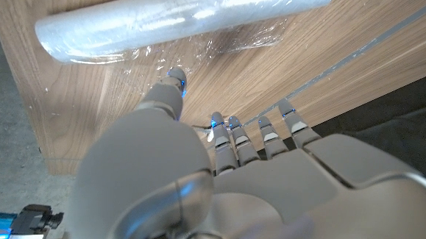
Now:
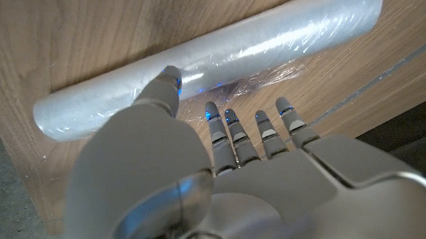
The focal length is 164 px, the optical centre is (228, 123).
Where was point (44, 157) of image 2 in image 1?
[46, 89]
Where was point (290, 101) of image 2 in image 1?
[272, 67]
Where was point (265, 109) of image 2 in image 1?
[247, 72]
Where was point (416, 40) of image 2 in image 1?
[386, 21]
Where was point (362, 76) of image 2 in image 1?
[337, 50]
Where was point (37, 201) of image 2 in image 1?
[40, 136]
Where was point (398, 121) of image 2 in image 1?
[373, 104]
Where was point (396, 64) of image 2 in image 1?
[369, 43]
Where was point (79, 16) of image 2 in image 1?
out of view
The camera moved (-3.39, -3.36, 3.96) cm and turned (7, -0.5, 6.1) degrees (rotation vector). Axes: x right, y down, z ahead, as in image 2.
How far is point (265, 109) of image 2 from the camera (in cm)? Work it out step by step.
Same point in image 1: (247, 72)
Lens distortion: small
Without the rotation = (247, 72) rotated by (-7, 0.5, -6.1) degrees = (244, 91)
Parallax in x = 244 - 265 = -21 px
Pixels from centre = 244 - 228 = 16 px
Depth = (focal length * move right - pixels from centre * move ahead) / parallax = (164 * (-3.39) - 16 * 3.96) / (-21) = (-555.96 - 63.36) / (-21) = -619.32 / (-21) = 29.5 cm
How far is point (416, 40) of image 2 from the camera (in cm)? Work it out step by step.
Same point in image 1: (386, 21)
Lens distortion: small, but non-square pixels can throw off triangulation
Depth by eye: about 23.9 cm
